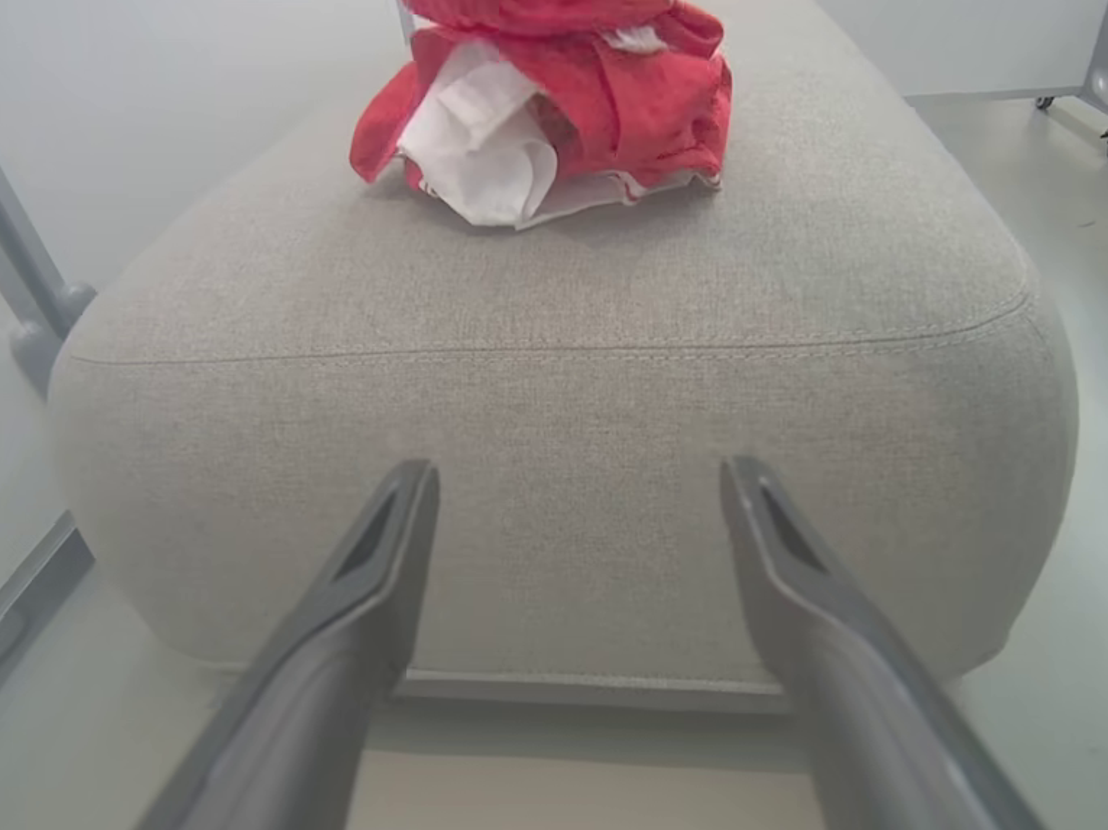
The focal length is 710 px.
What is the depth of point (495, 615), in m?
0.390
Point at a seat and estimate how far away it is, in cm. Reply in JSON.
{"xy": [561, 354], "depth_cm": 32.0}
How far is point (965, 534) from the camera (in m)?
0.329
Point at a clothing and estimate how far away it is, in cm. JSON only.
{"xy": [550, 65], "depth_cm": 30.5}
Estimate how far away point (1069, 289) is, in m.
0.924
